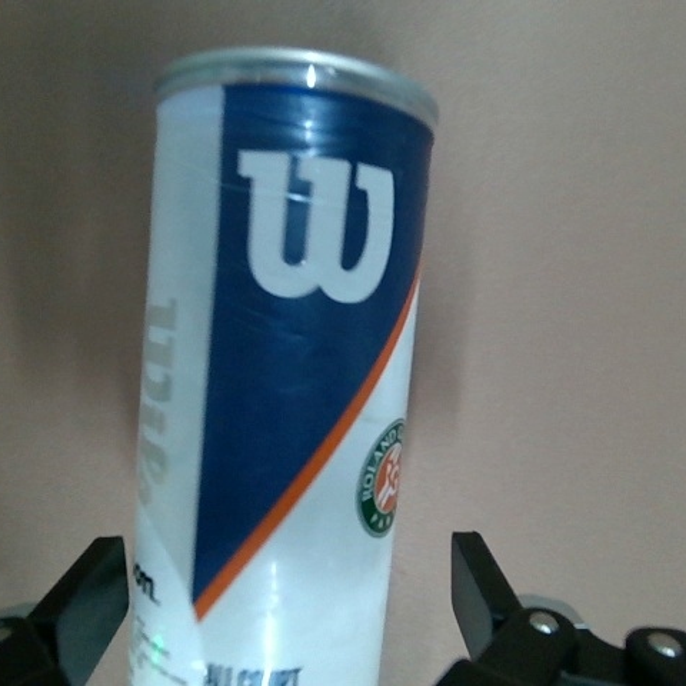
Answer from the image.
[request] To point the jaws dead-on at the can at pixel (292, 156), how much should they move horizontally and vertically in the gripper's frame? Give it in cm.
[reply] 0.4 to the right and 10.3 up
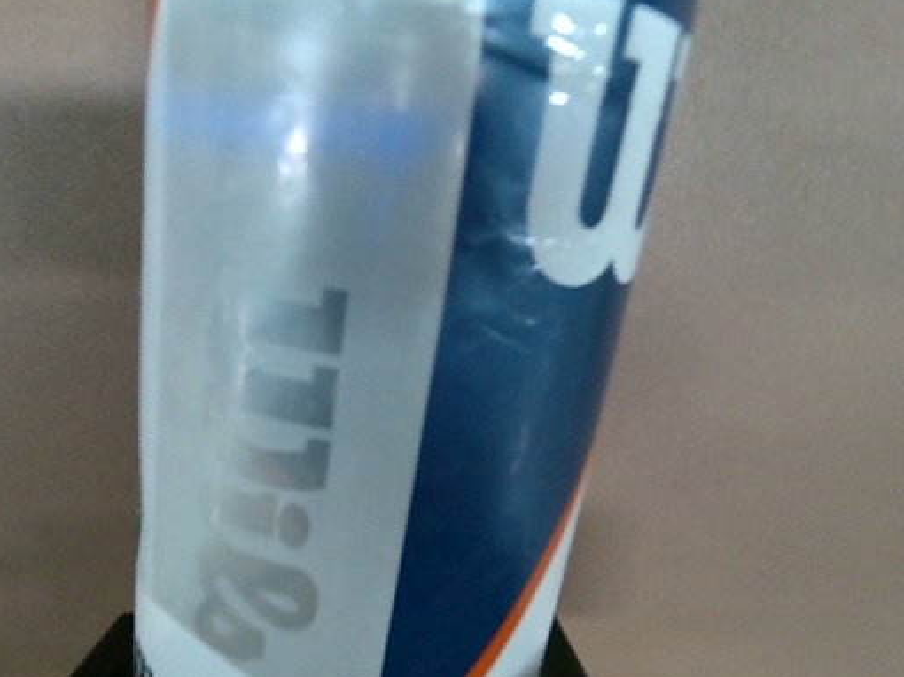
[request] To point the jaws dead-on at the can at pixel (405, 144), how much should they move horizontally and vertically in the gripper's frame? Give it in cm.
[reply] 1.3 to the right and 9.9 up
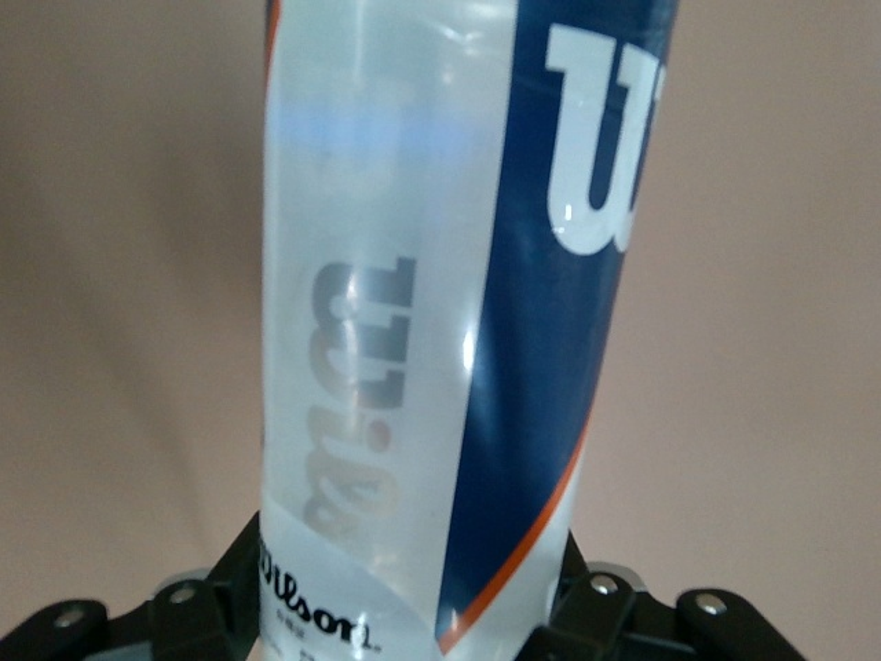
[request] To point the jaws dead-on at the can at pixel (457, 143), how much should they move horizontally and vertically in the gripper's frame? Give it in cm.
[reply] 1.2 to the right and 9.8 up
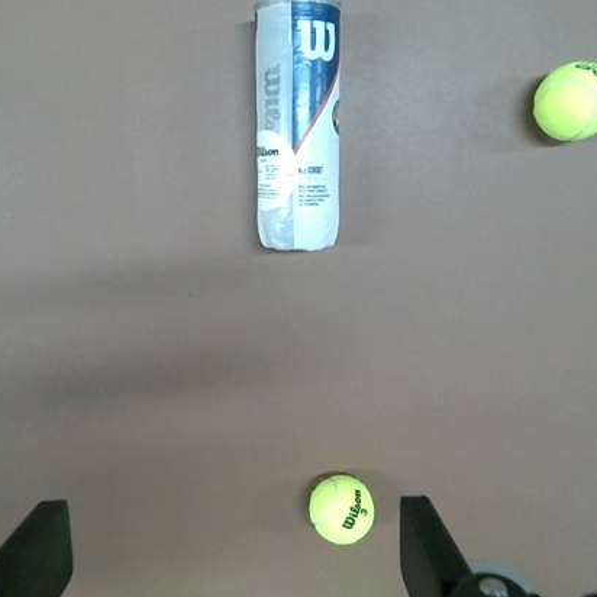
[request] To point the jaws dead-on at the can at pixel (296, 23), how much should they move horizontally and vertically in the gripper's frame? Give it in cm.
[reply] 3.2 to the right and 24.9 up
